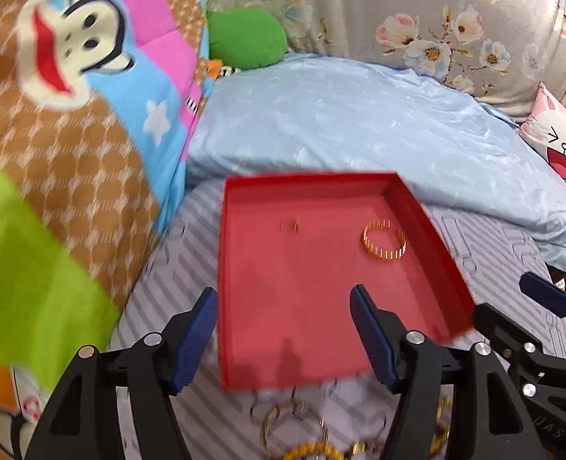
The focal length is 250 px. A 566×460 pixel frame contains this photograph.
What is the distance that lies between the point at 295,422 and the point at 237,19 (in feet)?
3.356

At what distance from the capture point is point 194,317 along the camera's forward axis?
89 millimetres

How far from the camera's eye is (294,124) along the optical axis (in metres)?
0.424

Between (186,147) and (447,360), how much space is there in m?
0.412

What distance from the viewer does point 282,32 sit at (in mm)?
750

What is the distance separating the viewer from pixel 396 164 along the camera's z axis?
0.367 meters

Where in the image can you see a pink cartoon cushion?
(556, 142)

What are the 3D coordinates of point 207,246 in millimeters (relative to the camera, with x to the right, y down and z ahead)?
(-91, 21, 289)

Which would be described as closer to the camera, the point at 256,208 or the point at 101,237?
the point at 101,237

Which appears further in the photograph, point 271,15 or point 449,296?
point 271,15

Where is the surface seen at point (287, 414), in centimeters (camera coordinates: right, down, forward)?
(0.4, 16.0, 17.3)

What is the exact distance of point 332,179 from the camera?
0.324m

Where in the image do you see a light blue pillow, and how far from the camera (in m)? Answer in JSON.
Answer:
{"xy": [363, 122], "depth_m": 0.460}

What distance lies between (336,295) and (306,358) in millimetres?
75

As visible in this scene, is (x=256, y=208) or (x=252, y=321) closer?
(x=252, y=321)

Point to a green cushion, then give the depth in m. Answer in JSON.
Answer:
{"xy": [245, 38], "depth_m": 0.655}

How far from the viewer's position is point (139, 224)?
0.856ft

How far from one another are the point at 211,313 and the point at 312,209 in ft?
0.819

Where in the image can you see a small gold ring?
[291, 223]

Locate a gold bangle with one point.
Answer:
[383, 240]

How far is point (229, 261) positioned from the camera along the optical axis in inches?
10.47

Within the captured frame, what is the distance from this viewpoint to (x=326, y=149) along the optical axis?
14.61 inches

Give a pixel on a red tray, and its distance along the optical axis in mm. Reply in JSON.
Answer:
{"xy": [241, 283], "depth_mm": 259}
